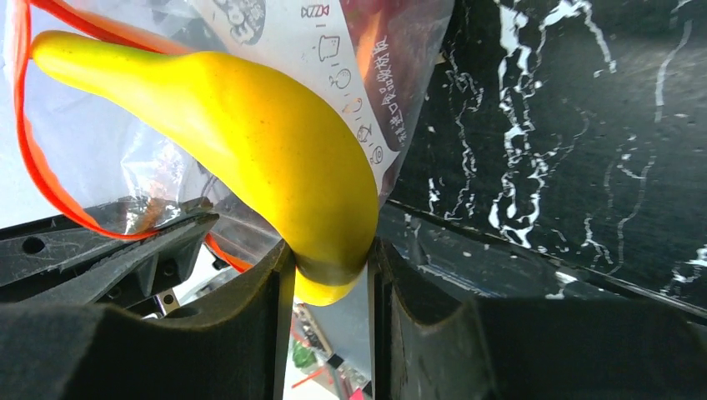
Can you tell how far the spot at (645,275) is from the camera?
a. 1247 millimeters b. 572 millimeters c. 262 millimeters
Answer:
c.
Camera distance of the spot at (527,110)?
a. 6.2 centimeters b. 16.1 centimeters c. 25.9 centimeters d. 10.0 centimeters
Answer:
c.
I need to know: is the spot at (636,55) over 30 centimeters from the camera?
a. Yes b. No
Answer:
b.
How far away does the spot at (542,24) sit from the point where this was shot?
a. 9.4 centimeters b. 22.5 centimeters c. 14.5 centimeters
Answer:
b.
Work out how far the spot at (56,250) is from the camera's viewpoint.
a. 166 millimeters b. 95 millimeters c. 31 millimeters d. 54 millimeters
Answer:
a.
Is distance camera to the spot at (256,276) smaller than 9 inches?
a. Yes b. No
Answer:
a.
